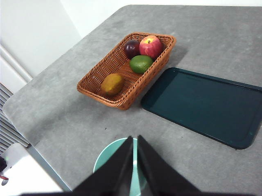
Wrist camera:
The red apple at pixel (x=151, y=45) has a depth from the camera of 0.534 metres.
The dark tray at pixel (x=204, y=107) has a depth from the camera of 0.430 metres.
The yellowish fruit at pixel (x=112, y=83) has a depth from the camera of 0.510 metres.
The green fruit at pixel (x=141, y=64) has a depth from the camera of 0.520 metres.
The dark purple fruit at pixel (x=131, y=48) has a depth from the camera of 0.573 metres.
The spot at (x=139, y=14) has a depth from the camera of 0.864 metres.
